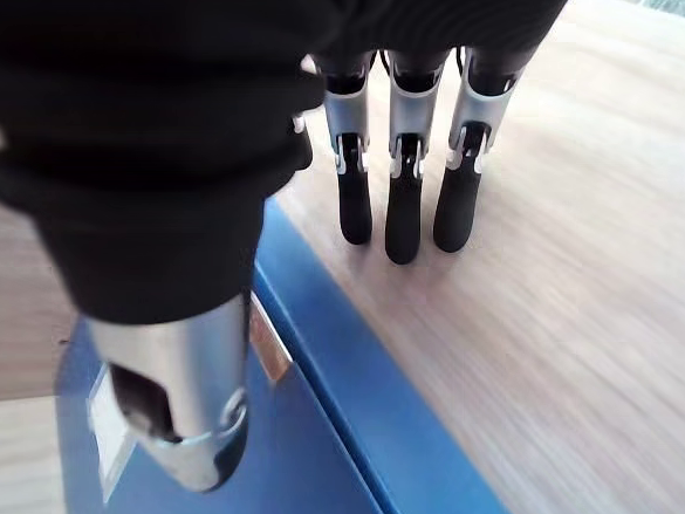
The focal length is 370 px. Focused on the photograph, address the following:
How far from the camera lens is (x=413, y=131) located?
5.18 inches

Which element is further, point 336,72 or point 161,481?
point 161,481

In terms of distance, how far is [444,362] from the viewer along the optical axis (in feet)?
0.421

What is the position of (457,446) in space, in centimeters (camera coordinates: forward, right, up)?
(11.2, 3.5, -5.8)

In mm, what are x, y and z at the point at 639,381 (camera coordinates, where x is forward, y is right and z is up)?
(106, 85, -35)

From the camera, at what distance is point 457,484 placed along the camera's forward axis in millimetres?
105

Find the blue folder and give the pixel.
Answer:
[329, 434]

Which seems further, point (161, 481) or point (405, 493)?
point (161, 481)

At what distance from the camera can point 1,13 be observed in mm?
39

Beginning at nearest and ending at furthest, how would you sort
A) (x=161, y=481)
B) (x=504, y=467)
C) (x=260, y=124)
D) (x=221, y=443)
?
(x=260, y=124) → (x=221, y=443) → (x=504, y=467) → (x=161, y=481)

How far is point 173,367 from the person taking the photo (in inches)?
2.57

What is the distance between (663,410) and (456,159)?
0.312ft

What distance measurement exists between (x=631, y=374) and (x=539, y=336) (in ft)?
0.082

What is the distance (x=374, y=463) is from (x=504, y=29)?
0.372ft

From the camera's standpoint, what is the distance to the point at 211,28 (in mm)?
44

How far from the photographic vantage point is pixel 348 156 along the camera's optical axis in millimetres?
145

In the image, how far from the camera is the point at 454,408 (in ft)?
0.392

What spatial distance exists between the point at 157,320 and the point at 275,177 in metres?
0.031
